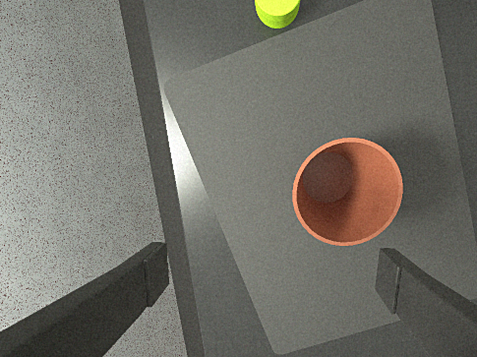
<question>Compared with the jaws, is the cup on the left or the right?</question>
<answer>right</answer>
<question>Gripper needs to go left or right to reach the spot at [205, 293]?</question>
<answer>left</answer>
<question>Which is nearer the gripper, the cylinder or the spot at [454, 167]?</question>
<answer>cylinder</answer>
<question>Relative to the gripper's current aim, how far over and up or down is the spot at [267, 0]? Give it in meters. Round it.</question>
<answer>0.01 left / 0.17 up</answer>
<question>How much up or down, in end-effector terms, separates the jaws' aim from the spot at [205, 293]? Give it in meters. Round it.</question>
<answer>0.12 down</answer>
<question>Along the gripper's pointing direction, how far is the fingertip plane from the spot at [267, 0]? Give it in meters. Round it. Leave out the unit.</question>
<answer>0.15</answer>
